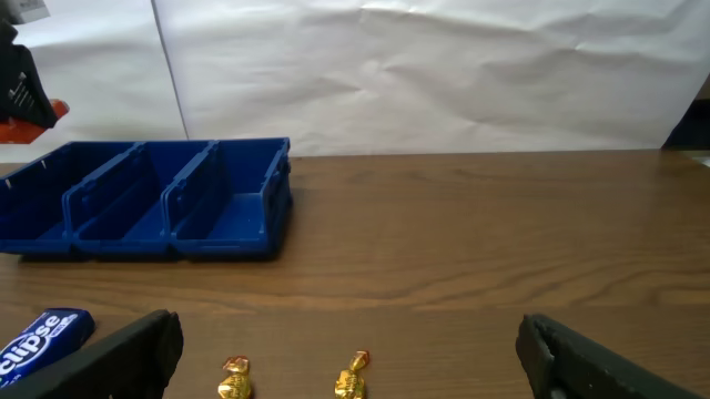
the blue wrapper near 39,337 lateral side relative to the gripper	left
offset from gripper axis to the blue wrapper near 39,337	24.1 cm to the left and 14.6 cm down
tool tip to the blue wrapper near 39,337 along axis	11.5 cm
